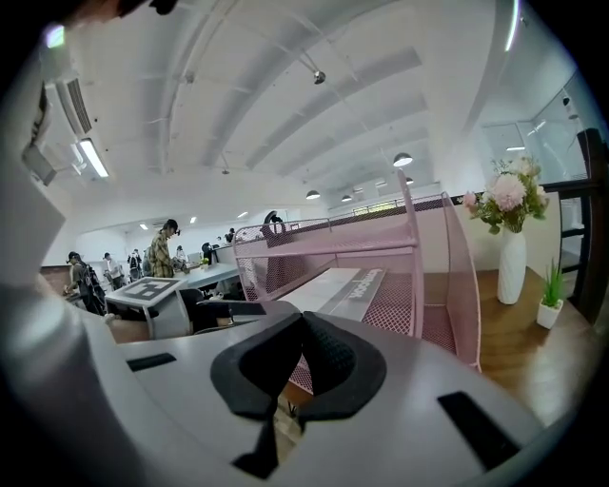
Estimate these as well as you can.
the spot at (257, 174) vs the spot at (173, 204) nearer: The spot at (173, 204)
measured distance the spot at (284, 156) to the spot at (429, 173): 5.36 metres
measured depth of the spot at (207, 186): 4.04 metres
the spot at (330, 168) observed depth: 5.25 metres
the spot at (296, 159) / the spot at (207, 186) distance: 3.11 metres
